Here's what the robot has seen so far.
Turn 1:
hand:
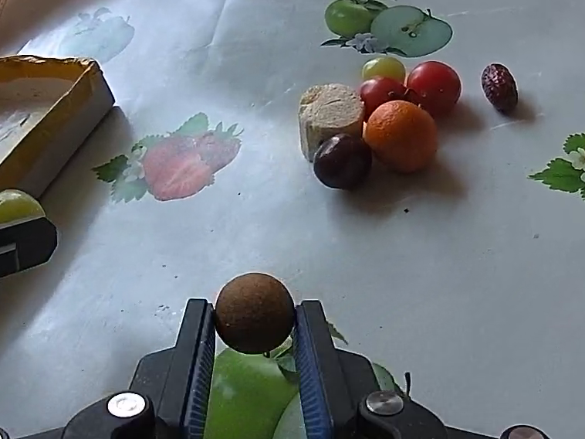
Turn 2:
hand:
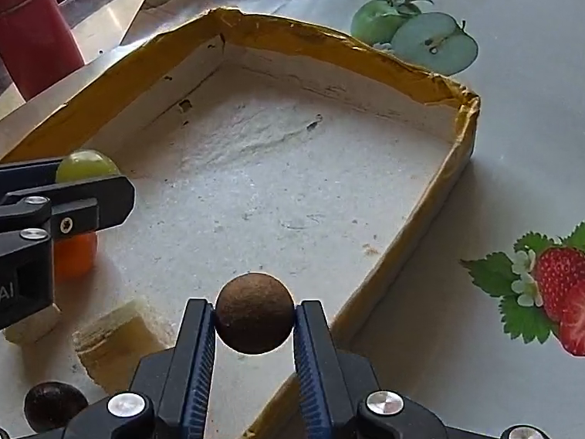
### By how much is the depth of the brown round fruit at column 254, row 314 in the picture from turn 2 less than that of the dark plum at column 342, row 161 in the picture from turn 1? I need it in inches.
4.0

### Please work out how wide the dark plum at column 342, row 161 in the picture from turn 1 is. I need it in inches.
1.1

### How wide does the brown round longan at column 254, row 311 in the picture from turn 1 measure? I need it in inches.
0.8

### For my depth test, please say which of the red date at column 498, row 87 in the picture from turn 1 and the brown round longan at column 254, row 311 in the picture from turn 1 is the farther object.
red date

